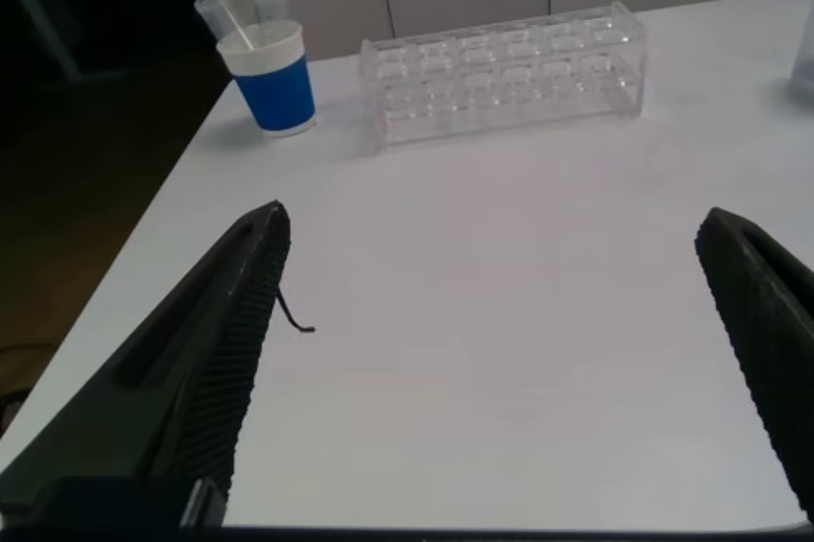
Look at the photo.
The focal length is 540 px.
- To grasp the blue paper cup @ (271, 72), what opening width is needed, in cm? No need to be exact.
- That'd be about 6 cm.
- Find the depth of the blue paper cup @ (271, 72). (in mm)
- 480 mm.
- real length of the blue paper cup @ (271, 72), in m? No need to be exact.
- About 0.10 m, I think.
